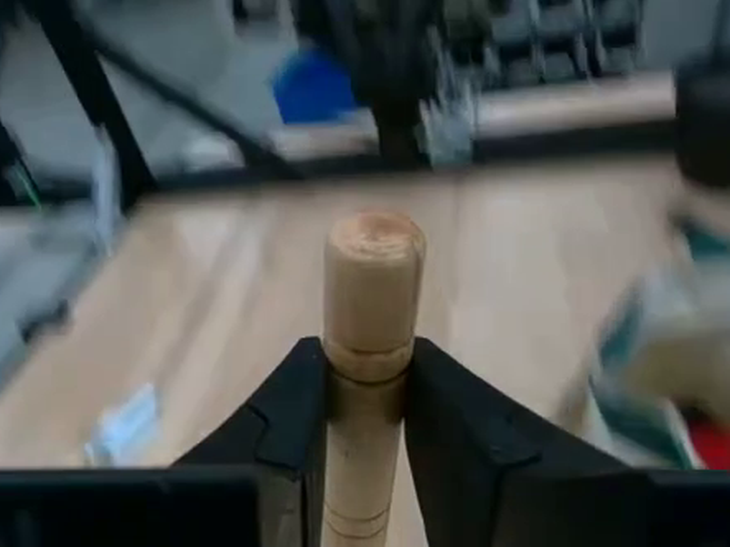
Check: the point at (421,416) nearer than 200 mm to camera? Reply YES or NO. YES.
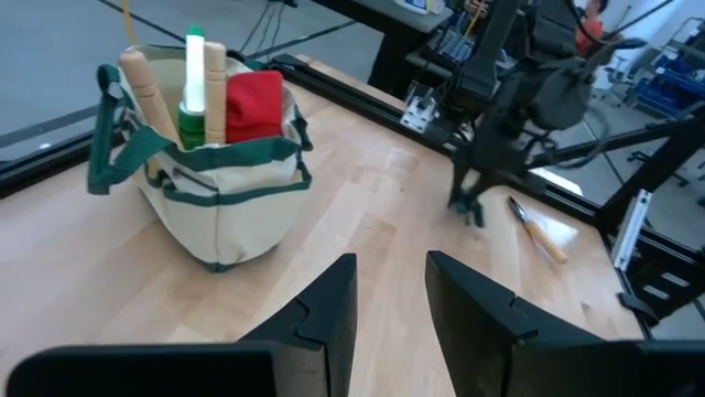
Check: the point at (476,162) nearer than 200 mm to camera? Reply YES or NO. NO.
